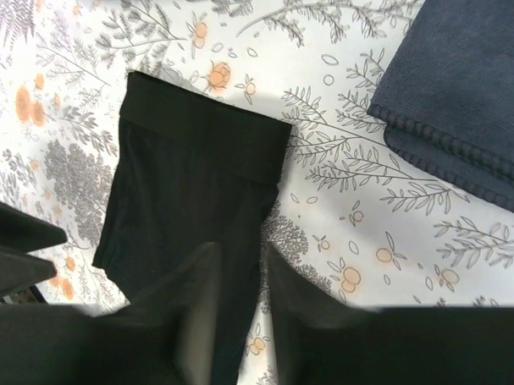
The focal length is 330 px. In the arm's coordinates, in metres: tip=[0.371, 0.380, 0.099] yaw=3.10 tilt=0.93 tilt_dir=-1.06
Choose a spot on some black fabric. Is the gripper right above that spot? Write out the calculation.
Black fabric: at (198, 171)
Spot straight below the gripper: (313, 223)
Error right in the picture ≈ -0.083 m
Error up in the picture ≈ 0.033 m
Picture right, in the arm's axes = (cos(yaw), sin(yaw)) = (cos(3.10), sin(3.10)) = (-0.999, 0.042)
Picture up, in the arm's axes = (-sin(yaw), cos(yaw)) = (-0.042, -0.999)
Move = error right × picture right + error up × picture up = -0.083 × (-0.999, 0.042) + 0.033 × (-0.042, -0.999) = (0.082, -0.036) m
Goal = tip + move = (0.371, 0.380) + (0.082, -0.036) = (0.453, 0.344) m
Length of the move = √(0.082² + (-0.036)²) = 0.090 m
Lined up (within 0.02 m)? 0.090 ≥ 0.02, so no
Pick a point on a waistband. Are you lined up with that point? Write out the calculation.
Waistband: at (244, 141)
Spot straight below the gripper: (313, 223)
Error right in the picture ≈ -0.037 m
Error up in the picture ≈ 0.051 m
Picture right, in the arm's axes = (cos(yaw), sin(yaw)) = (cos(3.10), sin(3.10)) = (-0.999, 0.042)
Picture up, in the arm's axes = (-sin(yaw), cos(yaw)) = (-0.042, -0.999)
Move = error right × picture right + error up × picture up = -0.037 × (-0.999, 0.042) + 0.051 × (-0.042, -0.999) = (0.035, -0.053) m
Goal = tip + move = (0.371, 0.380) + (0.035, -0.053) = (0.406, 0.327) m
Length of the move = √(0.035² + (-0.053)²) = 0.064 m
Lined up (within 0.02 m)? 0.064 ≥ 0.02, so no
